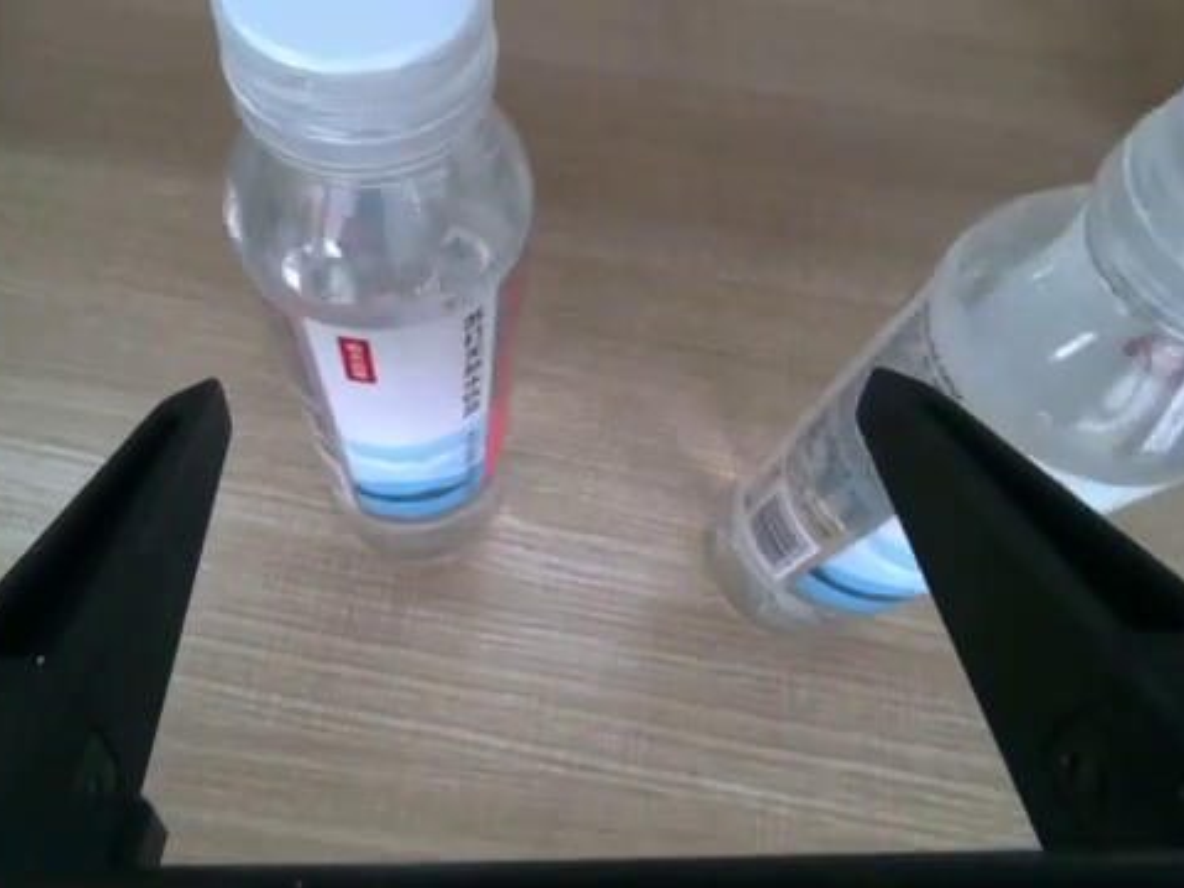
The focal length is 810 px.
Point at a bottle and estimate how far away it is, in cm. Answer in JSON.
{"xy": [1086, 320], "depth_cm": 12.5}
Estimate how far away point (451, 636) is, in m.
0.27
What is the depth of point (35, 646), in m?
0.08
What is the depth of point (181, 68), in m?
0.34
